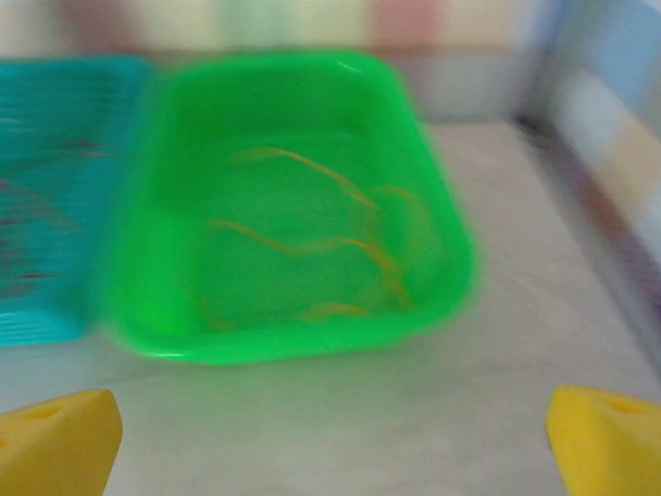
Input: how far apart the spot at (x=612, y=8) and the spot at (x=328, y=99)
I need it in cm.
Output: 33.1 centimetres
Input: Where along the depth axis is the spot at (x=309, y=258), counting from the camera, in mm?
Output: 417 millimetres
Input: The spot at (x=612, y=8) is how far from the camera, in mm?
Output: 477 millimetres
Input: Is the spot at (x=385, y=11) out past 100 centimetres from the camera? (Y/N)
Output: N
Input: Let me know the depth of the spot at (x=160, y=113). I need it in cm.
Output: 41.6 centimetres
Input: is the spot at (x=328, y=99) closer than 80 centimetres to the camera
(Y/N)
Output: Y
